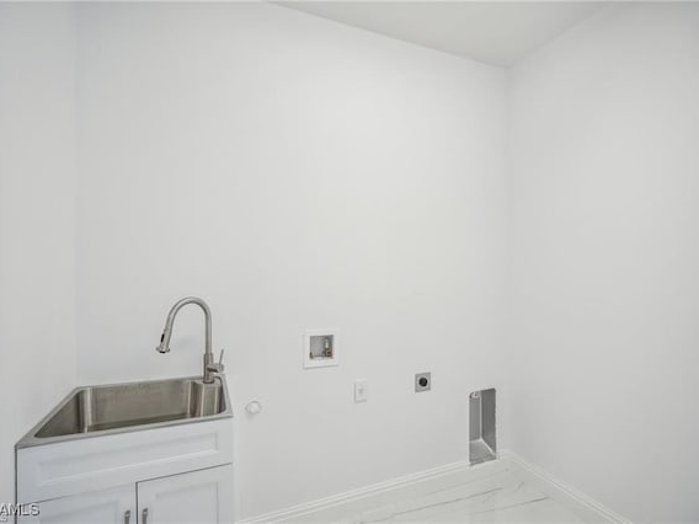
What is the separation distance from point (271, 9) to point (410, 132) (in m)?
0.94

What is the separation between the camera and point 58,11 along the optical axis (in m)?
1.49

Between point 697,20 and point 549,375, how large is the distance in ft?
5.80

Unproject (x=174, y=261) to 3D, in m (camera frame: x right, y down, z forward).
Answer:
(-0.78, 0.00, 1.75)

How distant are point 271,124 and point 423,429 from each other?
1862mm

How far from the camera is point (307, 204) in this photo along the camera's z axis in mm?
1996

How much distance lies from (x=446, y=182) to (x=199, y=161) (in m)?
1.37

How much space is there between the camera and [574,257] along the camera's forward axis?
2098mm

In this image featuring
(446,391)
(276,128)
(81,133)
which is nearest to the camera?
(81,133)

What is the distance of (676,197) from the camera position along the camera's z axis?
1667mm

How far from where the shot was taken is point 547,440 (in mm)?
2258

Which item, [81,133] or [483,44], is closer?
[81,133]

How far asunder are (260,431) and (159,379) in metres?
0.53

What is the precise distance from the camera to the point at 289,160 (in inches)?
77.2

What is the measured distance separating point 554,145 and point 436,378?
1477 millimetres

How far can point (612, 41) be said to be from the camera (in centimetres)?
192

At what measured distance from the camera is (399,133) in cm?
223

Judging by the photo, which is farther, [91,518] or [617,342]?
[617,342]

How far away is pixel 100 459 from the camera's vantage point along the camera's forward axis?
1218 mm

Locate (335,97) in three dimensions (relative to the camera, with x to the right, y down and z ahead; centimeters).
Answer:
(-7, -86, 207)

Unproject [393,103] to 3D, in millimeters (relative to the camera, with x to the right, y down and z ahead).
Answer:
(244, -887, 2212)

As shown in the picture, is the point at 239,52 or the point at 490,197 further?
the point at 490,197

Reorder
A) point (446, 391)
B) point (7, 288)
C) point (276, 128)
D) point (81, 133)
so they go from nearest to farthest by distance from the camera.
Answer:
point (7, 288)
point (81, 133)
point (276, 128)
point (446, 391)
